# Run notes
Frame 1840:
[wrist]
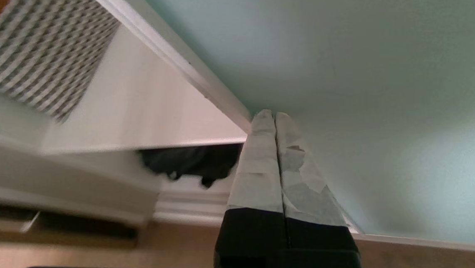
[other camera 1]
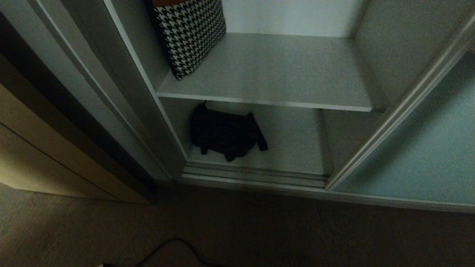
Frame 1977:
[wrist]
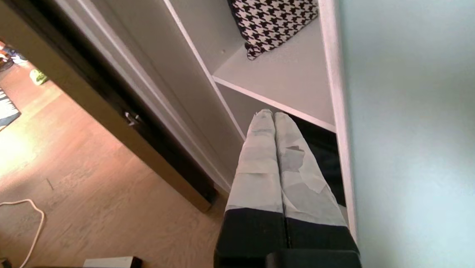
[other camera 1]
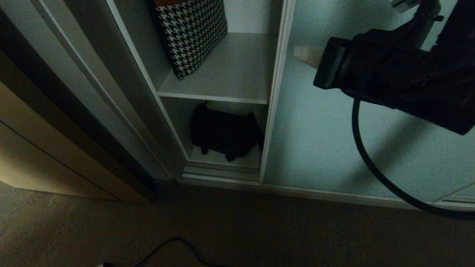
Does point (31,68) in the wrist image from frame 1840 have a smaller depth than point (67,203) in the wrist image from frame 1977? yes
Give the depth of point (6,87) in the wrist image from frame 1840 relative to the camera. approx. 59.1 cm
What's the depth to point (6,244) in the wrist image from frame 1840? approx. 72.5 cm
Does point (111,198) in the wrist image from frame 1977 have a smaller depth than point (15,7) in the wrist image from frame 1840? no
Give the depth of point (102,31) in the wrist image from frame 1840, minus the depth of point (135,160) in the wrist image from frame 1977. -62.3 cm
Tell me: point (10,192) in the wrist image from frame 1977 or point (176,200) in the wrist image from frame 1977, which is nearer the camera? point (176,200) in the wrist image from frame 1977
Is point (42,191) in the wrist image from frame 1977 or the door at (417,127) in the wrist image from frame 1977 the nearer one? the door at (417,127) in the wrist image from frame 1977
